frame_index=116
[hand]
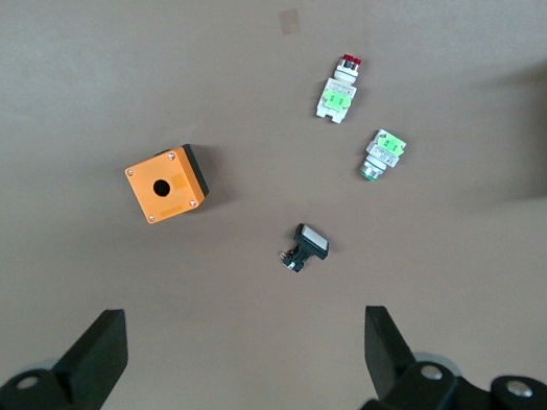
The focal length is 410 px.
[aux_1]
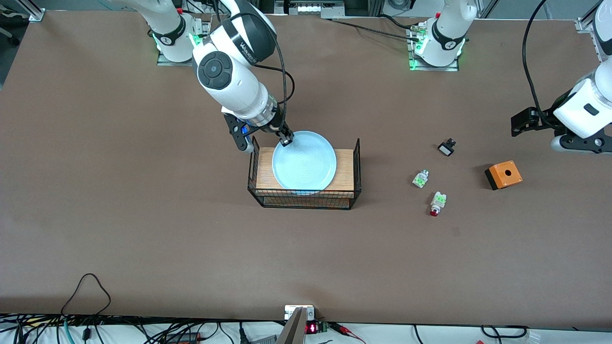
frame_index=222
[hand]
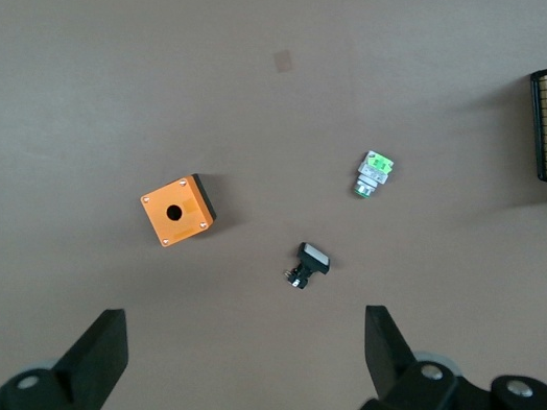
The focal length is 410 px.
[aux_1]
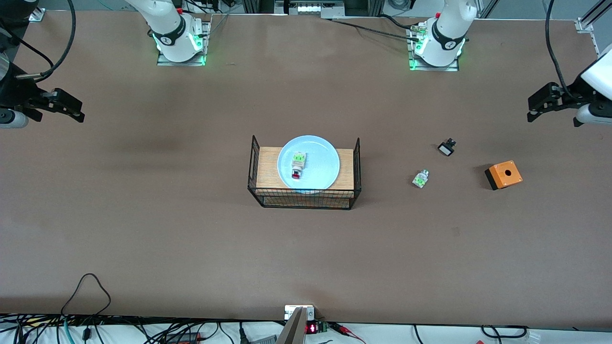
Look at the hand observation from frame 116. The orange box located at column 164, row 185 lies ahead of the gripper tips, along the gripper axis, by 35 centimeters.
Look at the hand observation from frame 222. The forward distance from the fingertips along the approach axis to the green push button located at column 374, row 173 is 41 centimeters.
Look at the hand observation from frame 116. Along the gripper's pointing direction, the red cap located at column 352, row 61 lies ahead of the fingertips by 35 centimeters.
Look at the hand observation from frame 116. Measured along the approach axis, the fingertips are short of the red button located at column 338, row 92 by 35 centimeters.
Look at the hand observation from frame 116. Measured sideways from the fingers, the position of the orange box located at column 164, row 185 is 13 centimeters left.
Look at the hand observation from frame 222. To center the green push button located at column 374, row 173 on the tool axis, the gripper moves 15 centimeters right and 1 centimeter up.
